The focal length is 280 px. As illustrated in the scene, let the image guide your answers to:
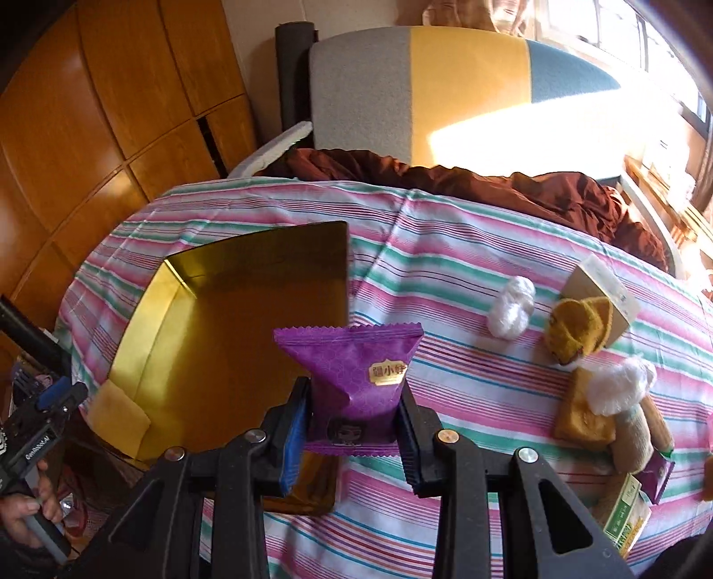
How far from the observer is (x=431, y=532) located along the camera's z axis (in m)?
0.150

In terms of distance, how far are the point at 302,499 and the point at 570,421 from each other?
0.741ft

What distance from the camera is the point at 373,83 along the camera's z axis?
675mm

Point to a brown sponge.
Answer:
(579,414)

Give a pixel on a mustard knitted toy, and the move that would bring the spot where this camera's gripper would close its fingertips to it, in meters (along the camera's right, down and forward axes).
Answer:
(577, 330), offset (0.212, -0.018, 0.061)

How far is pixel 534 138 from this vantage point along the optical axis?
58.5 centimetres

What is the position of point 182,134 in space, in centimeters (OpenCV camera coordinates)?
(-70.2, -73.6, 80.7)

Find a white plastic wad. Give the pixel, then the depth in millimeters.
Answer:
[511, 307], 224 millimeters

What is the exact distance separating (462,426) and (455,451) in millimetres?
157

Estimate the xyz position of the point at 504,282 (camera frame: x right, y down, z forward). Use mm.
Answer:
(179, -33, 282)

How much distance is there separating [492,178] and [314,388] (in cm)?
58.4

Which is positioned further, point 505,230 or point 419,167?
point 419,167

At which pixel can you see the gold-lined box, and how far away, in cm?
(223,356), 27.5 cm

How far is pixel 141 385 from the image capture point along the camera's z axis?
264 millimetres

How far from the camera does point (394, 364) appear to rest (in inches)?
3.70

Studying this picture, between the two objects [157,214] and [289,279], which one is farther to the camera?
[157,214]

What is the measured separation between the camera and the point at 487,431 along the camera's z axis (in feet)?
0.634

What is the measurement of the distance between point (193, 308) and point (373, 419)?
32.2 centimetres

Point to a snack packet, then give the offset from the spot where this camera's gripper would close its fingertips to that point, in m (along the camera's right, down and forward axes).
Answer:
(352, 379), offset (0.000, -0.012, -0.035)

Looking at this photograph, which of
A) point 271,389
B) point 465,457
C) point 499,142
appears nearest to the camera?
point 465,457

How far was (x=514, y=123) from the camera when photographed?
58.5 cm

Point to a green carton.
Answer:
(626, 521)

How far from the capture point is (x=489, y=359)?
232 millimetres
